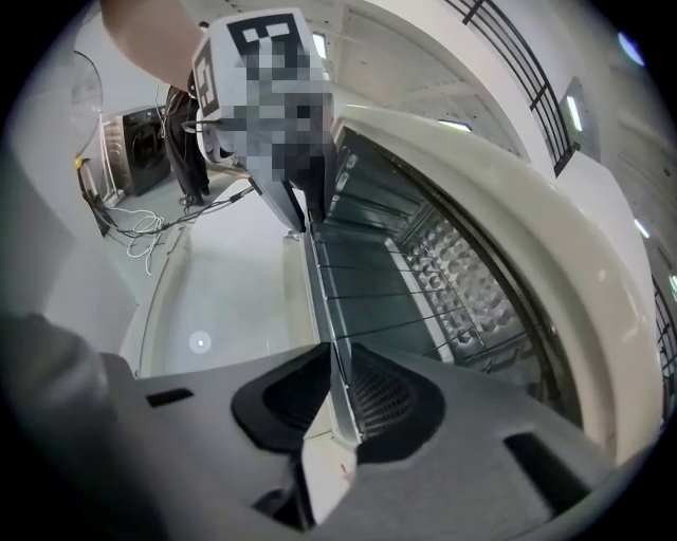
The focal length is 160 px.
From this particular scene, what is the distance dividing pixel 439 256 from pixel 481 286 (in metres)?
0.10

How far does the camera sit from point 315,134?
129 mm

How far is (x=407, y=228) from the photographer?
35.9 centimetres

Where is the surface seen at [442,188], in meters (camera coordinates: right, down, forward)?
(0.049, -0.037, 0.063)

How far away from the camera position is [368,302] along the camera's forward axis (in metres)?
0.23

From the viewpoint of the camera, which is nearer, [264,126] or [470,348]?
[264,126]

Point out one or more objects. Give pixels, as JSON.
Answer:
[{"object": "wire rack", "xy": [397, 301]}]

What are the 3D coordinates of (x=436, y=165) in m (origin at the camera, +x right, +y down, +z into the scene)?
(0.045, -0.047, 0.060)

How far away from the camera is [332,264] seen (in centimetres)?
25.1

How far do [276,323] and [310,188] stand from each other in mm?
186

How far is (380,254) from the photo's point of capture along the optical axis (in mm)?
312

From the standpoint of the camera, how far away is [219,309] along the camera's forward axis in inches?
7.44

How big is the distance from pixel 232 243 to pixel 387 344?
0.31 m

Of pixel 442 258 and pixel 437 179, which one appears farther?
pixel 442 258

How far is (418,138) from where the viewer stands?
65 millimetres

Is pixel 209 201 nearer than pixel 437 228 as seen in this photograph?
No

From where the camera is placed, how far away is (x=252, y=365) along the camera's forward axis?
0.210ft

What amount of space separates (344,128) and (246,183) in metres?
0.38
